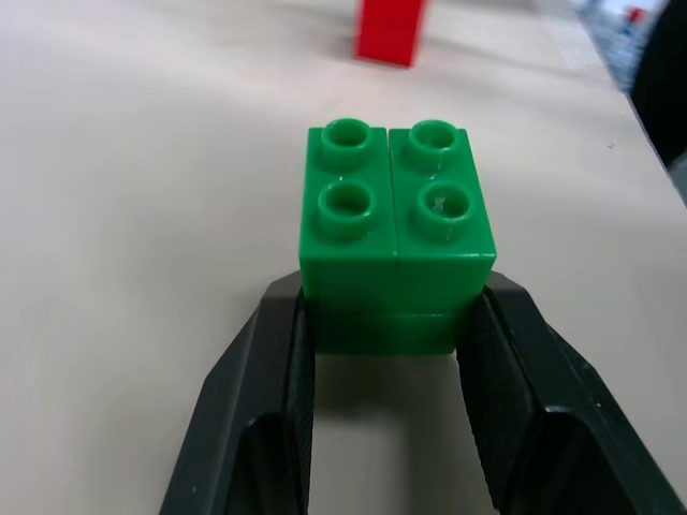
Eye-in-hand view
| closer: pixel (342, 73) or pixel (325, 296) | pixel (325, 296) |
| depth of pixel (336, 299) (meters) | 0.080 |
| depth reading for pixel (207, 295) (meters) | 0.106 |
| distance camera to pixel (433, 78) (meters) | 0.208 |
